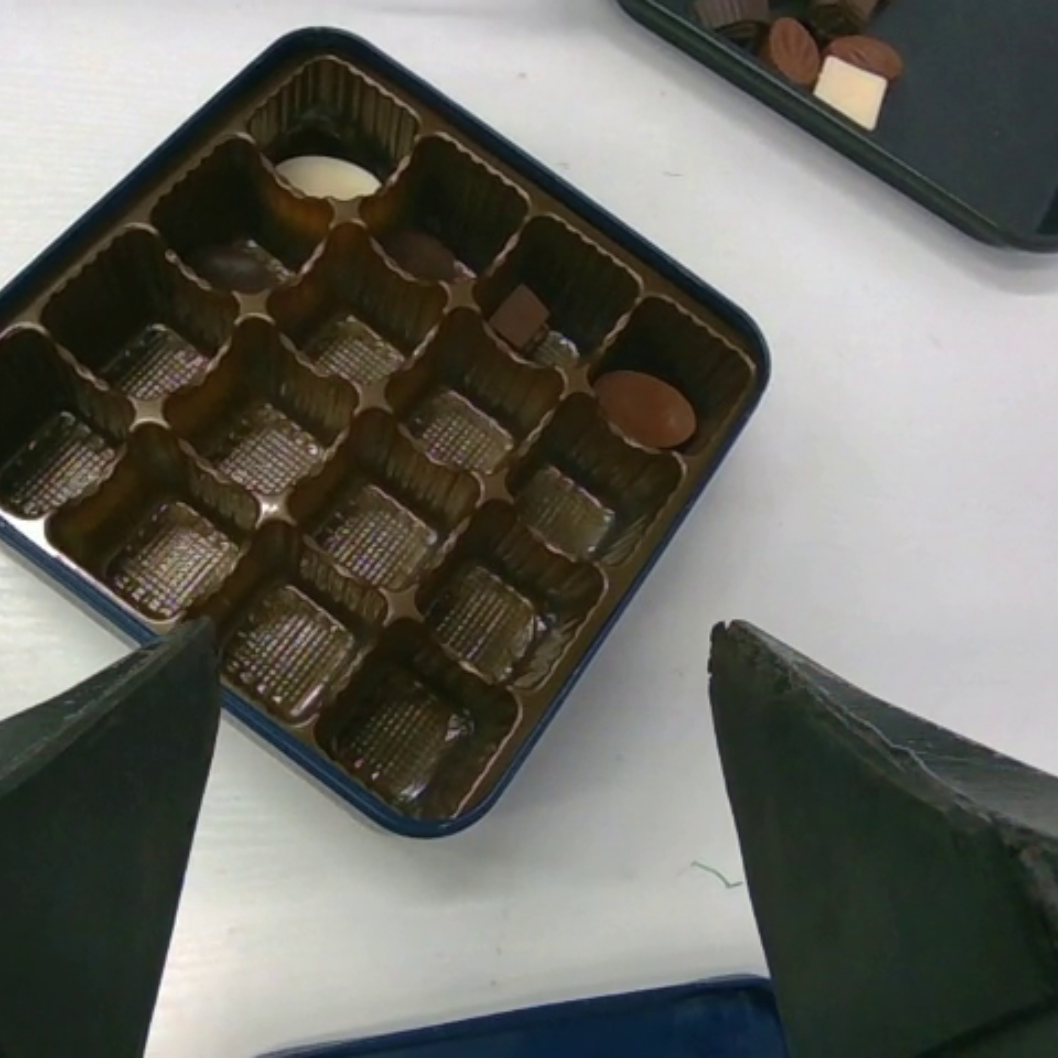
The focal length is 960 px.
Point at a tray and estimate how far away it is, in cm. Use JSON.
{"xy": [298, 505], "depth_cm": 27.1}
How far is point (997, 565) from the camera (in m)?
0.347
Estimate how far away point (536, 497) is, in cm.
31.6
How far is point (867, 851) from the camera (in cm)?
9.0
